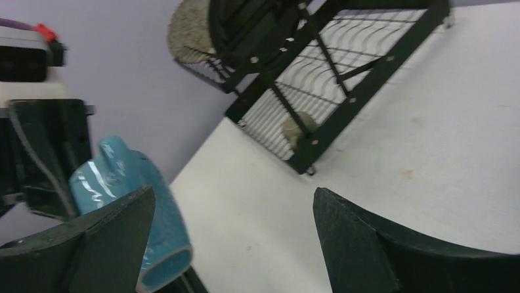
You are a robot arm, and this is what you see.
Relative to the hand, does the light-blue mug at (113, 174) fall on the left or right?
Left.

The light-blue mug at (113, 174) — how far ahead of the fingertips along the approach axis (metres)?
0.051 m.

